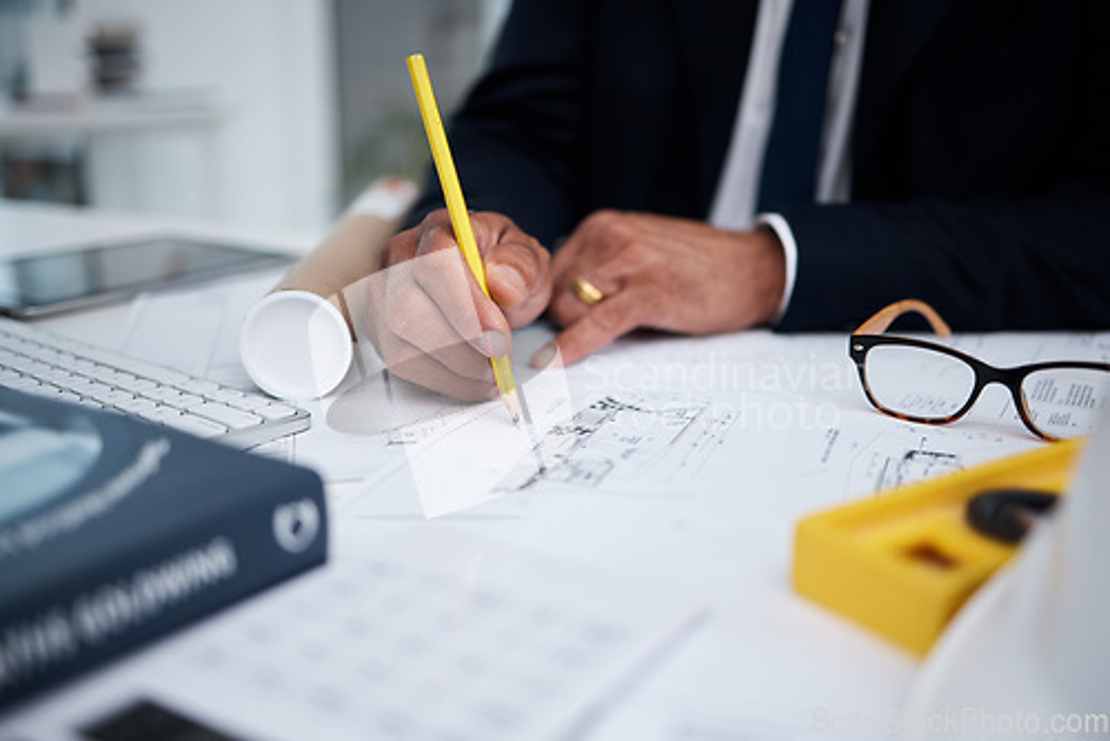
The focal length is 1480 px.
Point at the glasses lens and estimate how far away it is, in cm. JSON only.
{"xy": [917, 380], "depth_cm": 70.2}
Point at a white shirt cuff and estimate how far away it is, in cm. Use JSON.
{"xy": [786, 256], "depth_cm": 80.6}
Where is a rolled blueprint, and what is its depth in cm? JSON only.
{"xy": [316, 302], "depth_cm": 68.4}
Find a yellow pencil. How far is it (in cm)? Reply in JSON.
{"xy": [458, 209], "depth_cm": 66.3}
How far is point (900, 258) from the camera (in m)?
0.811
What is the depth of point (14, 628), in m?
0.440
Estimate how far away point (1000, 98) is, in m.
0.910
